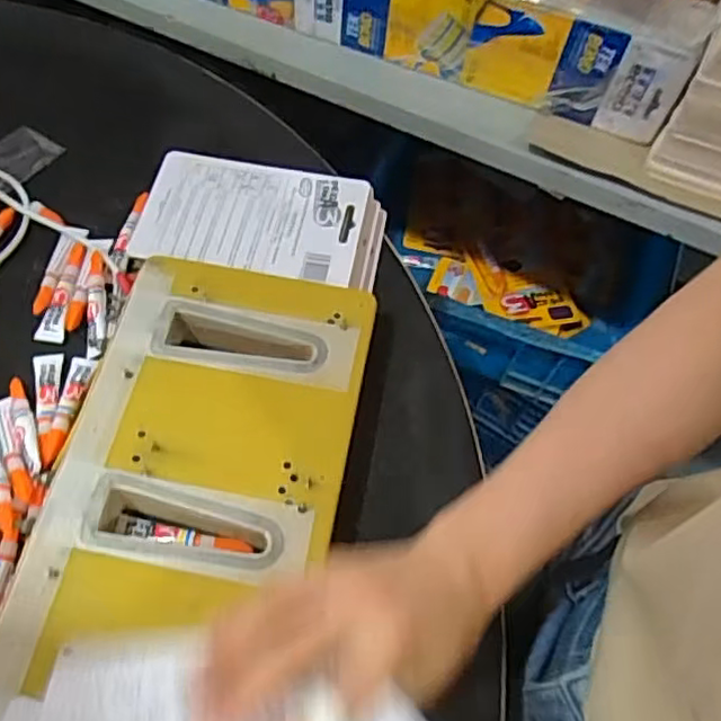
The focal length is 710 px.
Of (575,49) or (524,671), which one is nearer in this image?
(524,671)

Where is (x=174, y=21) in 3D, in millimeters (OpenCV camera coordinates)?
(-187, -335, 695)

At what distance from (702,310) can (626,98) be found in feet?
1.036

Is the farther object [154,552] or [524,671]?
[524,671]

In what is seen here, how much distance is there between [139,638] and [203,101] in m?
0.487

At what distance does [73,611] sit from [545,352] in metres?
0.553

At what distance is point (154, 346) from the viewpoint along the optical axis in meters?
0.451

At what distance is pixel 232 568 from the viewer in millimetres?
382

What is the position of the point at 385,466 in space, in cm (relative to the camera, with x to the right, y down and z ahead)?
(1.5, 7.0, 46.2)

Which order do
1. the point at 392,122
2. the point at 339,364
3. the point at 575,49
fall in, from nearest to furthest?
the point at 339,364 → the point at 575,49 → the point at 392,122

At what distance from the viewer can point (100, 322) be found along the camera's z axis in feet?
1.592

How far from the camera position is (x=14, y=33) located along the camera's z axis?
672 millimetres

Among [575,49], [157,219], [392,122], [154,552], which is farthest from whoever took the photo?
[392,122]

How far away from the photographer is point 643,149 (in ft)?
2.100

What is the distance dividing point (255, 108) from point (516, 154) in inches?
9.18

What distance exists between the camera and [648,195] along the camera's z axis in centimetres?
61.2

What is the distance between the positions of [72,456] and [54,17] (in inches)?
20.25

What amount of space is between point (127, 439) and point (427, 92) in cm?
42.5

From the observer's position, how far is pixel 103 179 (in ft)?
1.946

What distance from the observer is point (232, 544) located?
416mm

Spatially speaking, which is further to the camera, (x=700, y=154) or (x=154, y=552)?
(x=700, y=154)

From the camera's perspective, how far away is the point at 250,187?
0.546 meters

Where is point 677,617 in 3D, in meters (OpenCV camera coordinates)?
(0.116, 0.096, 0.276)
